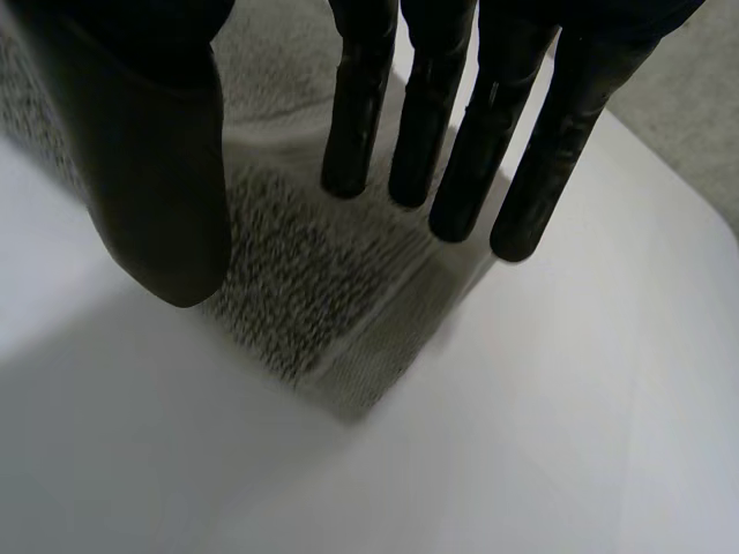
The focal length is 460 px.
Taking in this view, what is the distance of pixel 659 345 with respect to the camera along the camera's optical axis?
0.263 meters

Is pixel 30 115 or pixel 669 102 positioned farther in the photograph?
pixel 669 102

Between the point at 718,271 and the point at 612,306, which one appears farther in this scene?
the point at 718,271

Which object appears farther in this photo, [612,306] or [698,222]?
[698,222]

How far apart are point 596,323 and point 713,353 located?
127 millimetres

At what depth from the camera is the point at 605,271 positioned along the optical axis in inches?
11.04

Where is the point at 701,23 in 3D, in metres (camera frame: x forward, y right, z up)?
(0.490, 0.365, 0.271)

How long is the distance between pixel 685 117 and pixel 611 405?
0.492 metres

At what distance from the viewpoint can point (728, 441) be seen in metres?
0.244

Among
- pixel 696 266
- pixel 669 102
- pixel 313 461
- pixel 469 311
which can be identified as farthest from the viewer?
pixel 669 102

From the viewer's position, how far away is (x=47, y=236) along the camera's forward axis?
0.417 feet

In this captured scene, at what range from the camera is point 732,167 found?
53.6 centimetres

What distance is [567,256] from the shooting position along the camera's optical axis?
266 mm

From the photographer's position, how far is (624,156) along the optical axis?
475 mm

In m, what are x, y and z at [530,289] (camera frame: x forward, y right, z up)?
(0.226, 0.082, -0.008)

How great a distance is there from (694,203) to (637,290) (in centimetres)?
32.8

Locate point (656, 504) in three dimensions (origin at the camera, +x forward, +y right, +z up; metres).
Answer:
(0.185, 0.120, -0.096)

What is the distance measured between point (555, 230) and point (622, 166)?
0.761ft

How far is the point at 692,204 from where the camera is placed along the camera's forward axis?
51.4 centimetres

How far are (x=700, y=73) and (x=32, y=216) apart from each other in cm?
64.3

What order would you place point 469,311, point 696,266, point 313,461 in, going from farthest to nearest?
point 696,266, point 469,311, point 313,461

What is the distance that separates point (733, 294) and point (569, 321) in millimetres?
284

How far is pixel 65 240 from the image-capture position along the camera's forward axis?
0.421ft
